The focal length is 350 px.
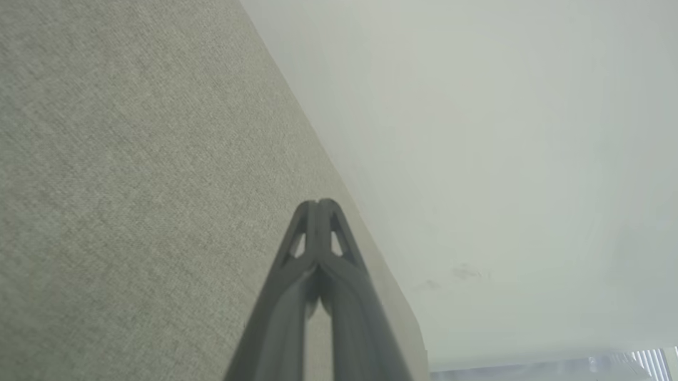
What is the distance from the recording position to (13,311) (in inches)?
4.77

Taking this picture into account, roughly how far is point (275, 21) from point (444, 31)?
0.280 metres

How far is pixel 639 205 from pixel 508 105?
1.304 feet

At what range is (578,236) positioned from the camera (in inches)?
31.58

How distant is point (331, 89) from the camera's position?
25.26 inches

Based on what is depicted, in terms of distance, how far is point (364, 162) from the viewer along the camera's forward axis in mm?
734

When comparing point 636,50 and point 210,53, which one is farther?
point 636,50

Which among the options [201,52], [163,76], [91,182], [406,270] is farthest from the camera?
[406,270]

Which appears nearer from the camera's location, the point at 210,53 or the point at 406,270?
the point at 210,53

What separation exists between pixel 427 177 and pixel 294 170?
46.1 cm

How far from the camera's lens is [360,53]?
1.959 ft

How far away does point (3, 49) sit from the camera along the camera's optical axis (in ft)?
0.438

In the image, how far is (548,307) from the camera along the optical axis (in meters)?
0.968

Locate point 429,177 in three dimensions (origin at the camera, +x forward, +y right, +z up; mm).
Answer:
(741, 192, 29)

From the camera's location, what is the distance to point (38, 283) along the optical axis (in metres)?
0.130

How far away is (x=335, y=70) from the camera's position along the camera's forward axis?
2.030 feet

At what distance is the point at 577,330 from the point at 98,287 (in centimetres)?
123.1

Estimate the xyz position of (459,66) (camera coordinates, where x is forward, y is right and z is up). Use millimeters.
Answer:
(594, 207, 213)

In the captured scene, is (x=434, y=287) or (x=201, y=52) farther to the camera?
(x=434, y=287)

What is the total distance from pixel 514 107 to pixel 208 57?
0.561 m

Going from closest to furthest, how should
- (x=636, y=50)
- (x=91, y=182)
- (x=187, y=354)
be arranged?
(x=91, y=182)
(x=187, y=354)
(x=636, y=50)

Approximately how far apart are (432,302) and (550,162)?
51.7 cm

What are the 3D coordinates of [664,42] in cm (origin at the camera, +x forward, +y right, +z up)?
(53.9, 52.7, 24.0)
